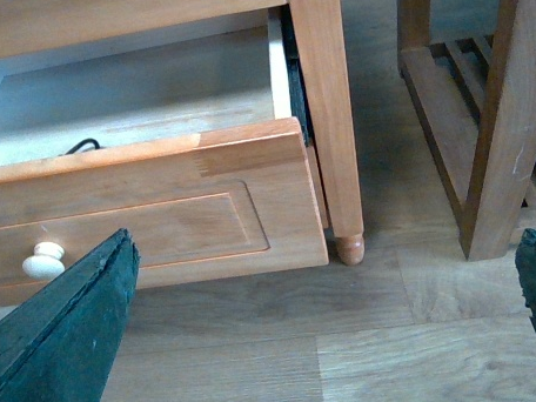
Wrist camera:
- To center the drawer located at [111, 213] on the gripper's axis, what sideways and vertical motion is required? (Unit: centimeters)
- It's 11 centimeters to the left and 12 centimeters down in the gripper's frame.
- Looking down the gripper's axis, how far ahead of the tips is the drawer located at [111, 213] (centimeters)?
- 15 centimeters forward.
